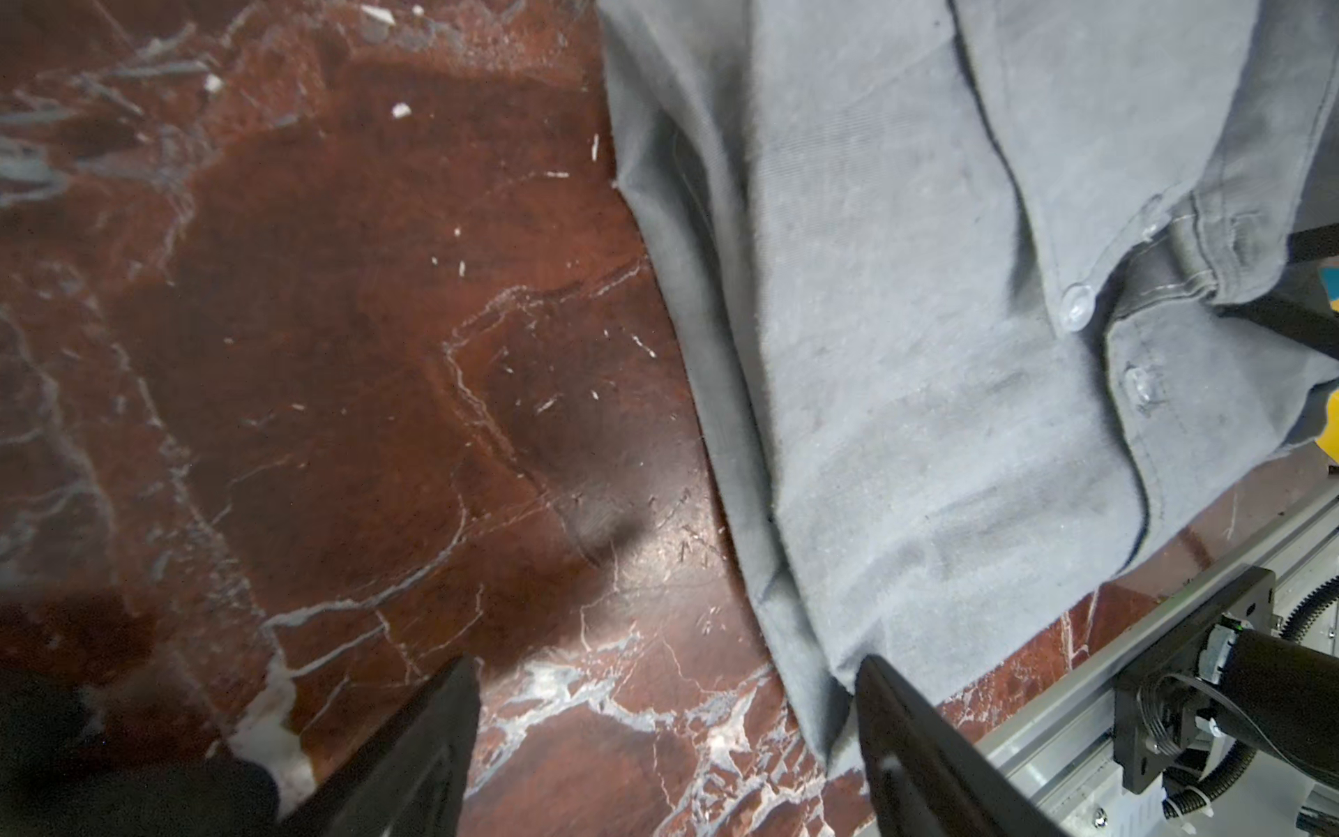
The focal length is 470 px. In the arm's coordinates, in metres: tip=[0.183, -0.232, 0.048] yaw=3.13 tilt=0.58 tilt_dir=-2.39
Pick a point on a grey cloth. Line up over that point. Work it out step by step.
Grey cloth: pixel (899, 176)
Going straight down, the gripper lands at: (600, 604)
Error right in the image: about 0.056 m
Error up in the image: about 0.101 m
Image right, in the arm's axes = (cos(yaw), sin(yaw)) = (cos(3.13), sin(3.13)) = (-1.000, 0.012)
Image up, in the arm's axes = (-sin(yaw), cos(yaw)) = (-0.012, -1.000)
Move = error right * image right + error up * image up = 0.056 * (-1.000, 0.012) + 0.101 * (-0.012, -1.000) = (-0.057, -0.100) m
New position = tip + move = (0.183, -0.232) + (-0.057, -0.100) = (0.126, -0.332) m
Distance to move = sqrt((-0.057)^2 + (-0.100)^2) = 0.115 m
Lined up before moving (within 0.02 m)? 0.115 >= 0.02, so no
